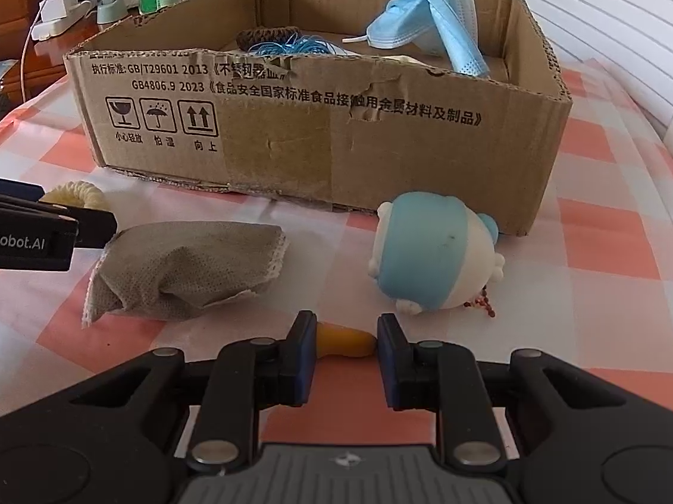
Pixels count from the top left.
closer to viewer the round blue-and-white plush toy at (437,258) vs the box at (357,131) = round blue-and-white plush toy
gripper opening for the round blue-and-white plush toy at (437,258) (centimeters) = 5
est. distance the box at (357,131) to the round blue-and-white plush toy at (437,258) (centimeters) = 7
